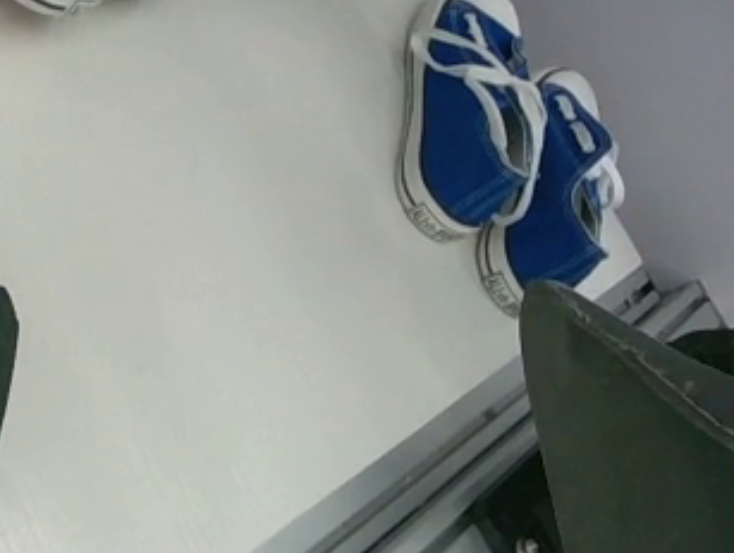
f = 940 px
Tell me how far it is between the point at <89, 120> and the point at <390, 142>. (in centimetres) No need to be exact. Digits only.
23
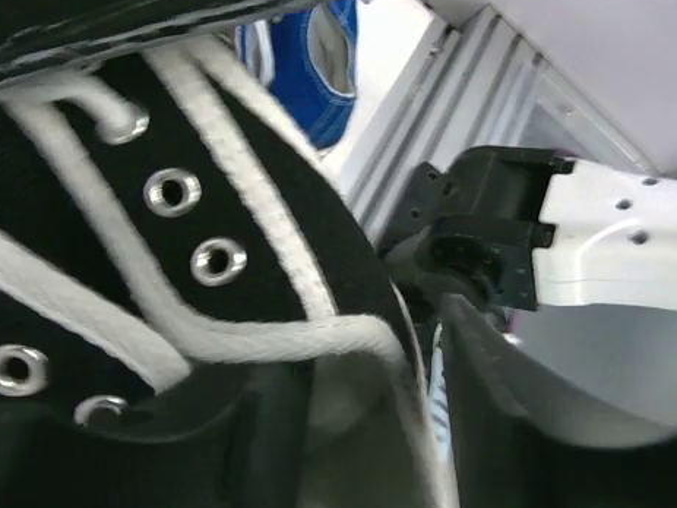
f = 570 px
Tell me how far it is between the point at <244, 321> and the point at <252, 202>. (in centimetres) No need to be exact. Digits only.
2
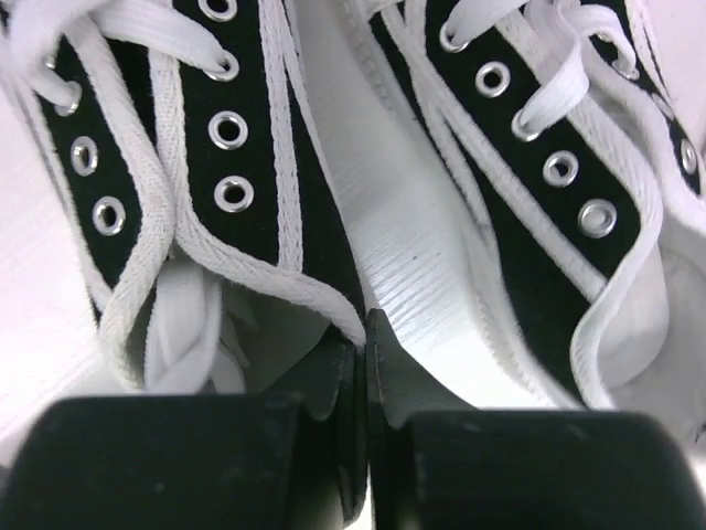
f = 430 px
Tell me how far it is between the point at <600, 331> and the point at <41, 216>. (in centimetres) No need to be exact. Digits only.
20
